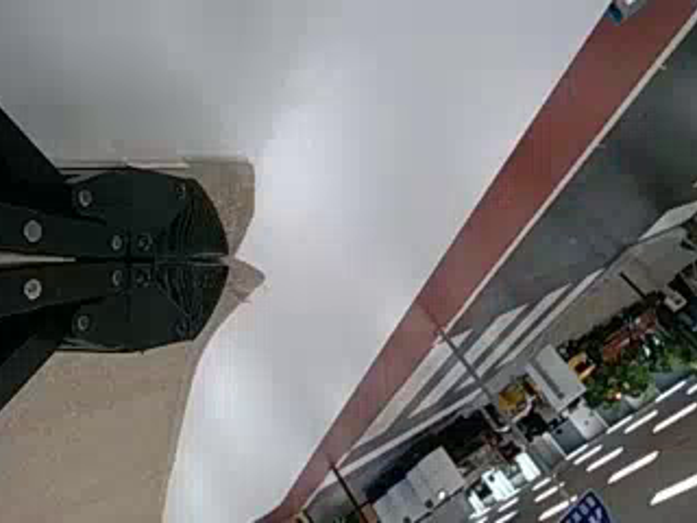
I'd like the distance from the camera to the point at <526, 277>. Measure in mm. It's 4166 mm away.
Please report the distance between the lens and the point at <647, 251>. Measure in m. Roughly 6.637 m from the viewpoint.
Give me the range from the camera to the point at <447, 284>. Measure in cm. It's roughly 313.6 cm from the lens.
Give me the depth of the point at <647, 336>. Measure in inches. About 467.8 in.
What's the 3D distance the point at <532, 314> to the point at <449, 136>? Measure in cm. Close to 584.6 cm.
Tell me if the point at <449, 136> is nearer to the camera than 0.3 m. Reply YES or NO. NO
